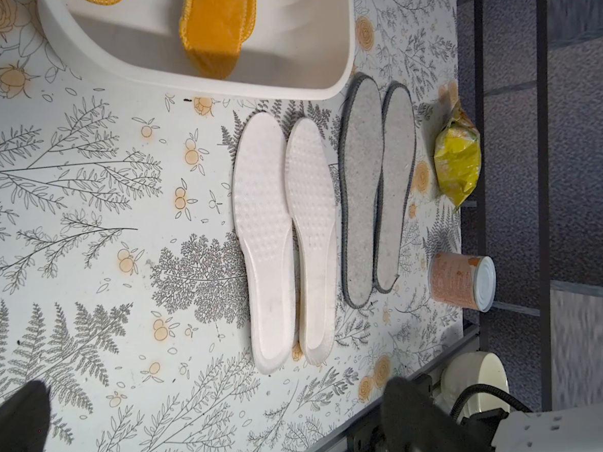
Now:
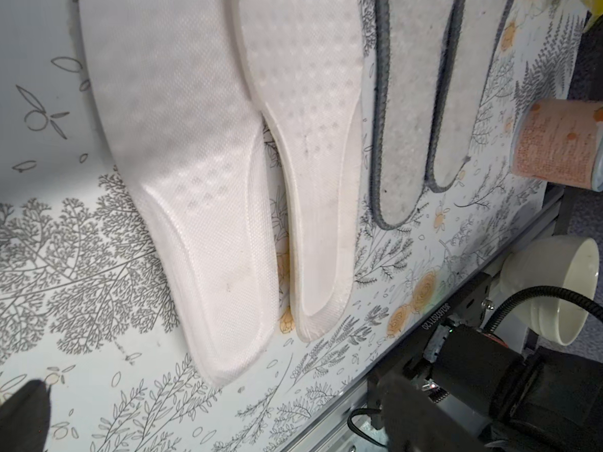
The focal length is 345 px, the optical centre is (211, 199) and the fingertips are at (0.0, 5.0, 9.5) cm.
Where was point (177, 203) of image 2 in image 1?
[254, 253]
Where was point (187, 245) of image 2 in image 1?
[255, 277]
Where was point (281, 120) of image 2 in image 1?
[299, 225]
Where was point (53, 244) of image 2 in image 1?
[205, 258]
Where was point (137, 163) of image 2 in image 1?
[243, 229]
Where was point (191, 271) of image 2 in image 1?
[255, 292]
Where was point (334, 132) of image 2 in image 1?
[323, 238]
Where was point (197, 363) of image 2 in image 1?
[251, 353]
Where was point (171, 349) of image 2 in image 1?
[237, 340]
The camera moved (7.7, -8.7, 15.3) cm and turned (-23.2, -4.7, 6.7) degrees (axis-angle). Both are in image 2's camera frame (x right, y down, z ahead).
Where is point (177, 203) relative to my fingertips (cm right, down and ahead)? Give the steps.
Same point in image 1: (254, 253)
Lens distortion: small
With the camera's turn undone = (254, 253) rotated by (23.2, 4.7, -6.7) degrees = (283, 104)
Parallax in x = 283 − 177 = 106 px
Pixels from centre = 283 − 211 = 72 px
Depth = (focal length × move right − pixels from centre × move ahead) ÷ parallax = (345 × 7.7 − 72 × 15.3) ÷ 106 = (2656.5 − 1101.6) ÷ 106 = 1554.9 ÷ 106 = 14.7 cm
Right of the camera = (x − centre x) × depth ÷ focal length = (177 − 211) × 14.7 ÷ 345 = -1.4 cm
Down from the camera = (y − centre y) × depth ÷ focal length = (203 − 199) × 14.7 ÷ 345 = 0.2 cm
Offset = (right, down, depth) − fingertips = (-1.4, 0.2, 14.7) − (0.0, 5.0, 9.5) = (-1.4, -4.8, 5.2) cm
If I closed now, would that point be between the fingertips? no
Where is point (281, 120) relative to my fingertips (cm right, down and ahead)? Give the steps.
Same point in image 1: (299, 225)
Lens distortion: small, but non-square pixels can throw off triangulation
Depth ≈ 16.1 cm
Right of the camera ≈ 3.3 cm
Down from the camera ≈ -3.5 cm
Offset = (right, down, depth) − fingertips = (3.3, -3.5, 16.1) − (0.0, 5.0, 9.5) = (3.3, -8.5, 6.6) cm
If I closed now, would that point be between the fingertips? no
